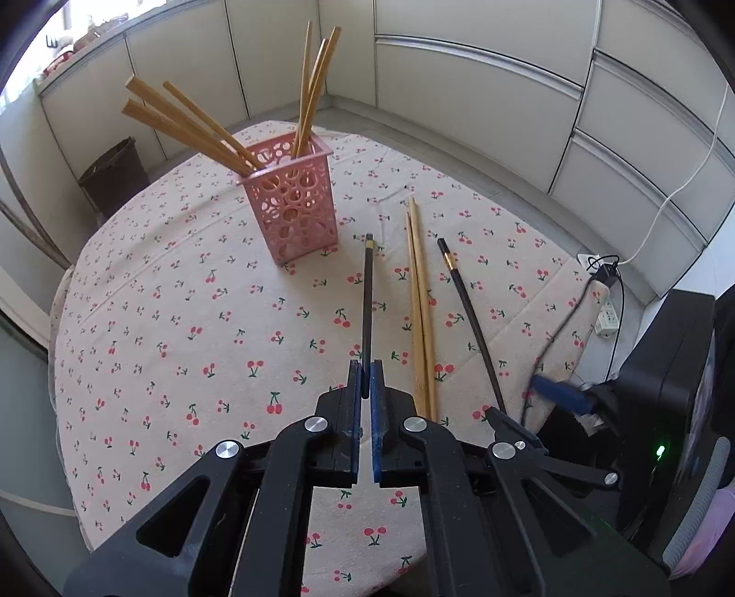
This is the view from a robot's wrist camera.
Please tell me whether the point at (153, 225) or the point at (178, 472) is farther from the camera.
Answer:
The point at (153, 225).
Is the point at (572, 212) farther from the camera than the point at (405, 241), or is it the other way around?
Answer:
The point at (572, 212).
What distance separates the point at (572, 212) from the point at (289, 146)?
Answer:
28.3 inches.
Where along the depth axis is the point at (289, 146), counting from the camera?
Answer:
9.4 inches.
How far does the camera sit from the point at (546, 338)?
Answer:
8.4 inches.
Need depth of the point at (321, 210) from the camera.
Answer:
9.4 inches.
